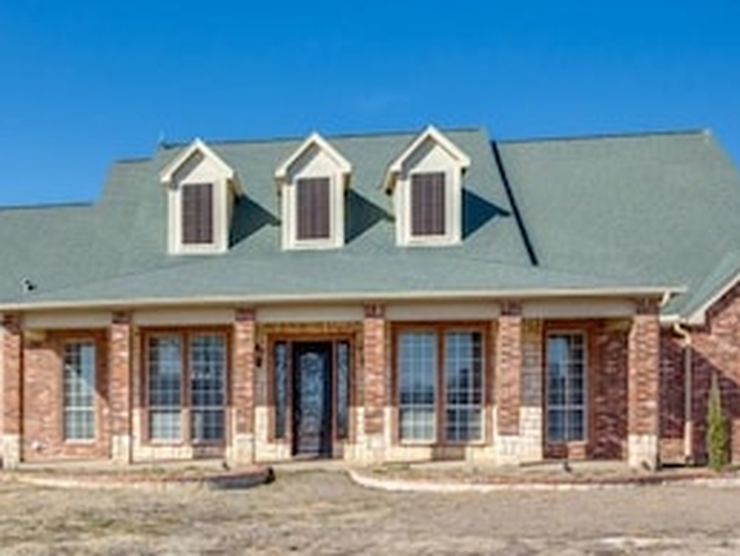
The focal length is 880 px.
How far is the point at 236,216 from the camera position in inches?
818

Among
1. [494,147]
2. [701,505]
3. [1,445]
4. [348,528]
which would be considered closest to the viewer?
[348,528]

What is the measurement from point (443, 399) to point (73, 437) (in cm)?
804

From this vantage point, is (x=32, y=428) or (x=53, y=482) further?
(x=32, y=428)

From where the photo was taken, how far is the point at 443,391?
61.0 feet

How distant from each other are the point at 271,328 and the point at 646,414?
7.22 metres

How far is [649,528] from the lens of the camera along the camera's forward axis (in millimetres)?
10051

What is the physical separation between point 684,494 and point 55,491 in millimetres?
9575

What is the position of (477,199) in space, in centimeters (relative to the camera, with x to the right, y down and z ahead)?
(224, -167, 2139)

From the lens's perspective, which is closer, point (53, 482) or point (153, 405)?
point (53, 482)

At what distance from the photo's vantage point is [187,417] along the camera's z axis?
59.9 ft

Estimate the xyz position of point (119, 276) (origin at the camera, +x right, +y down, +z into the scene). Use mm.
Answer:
(-5706, -66, 19567)

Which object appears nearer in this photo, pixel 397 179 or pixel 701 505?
pixel 701 505

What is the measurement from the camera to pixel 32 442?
18.3 metres

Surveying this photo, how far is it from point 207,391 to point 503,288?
6.29 meters

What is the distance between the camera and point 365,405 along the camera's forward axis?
57.0ft

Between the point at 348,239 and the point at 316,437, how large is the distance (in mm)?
4453

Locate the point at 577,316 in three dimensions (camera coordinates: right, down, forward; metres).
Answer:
(3.83, 0.85, 18.26)

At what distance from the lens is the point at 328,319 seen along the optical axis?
57.6 ft

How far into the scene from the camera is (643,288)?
17.1 metres

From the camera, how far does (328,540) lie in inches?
339

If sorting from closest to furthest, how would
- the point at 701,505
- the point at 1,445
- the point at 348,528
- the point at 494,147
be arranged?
the point at 348,528 → the point at 701,505 → the point at 1,445 → the point at 494,147

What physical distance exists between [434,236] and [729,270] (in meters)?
5.82
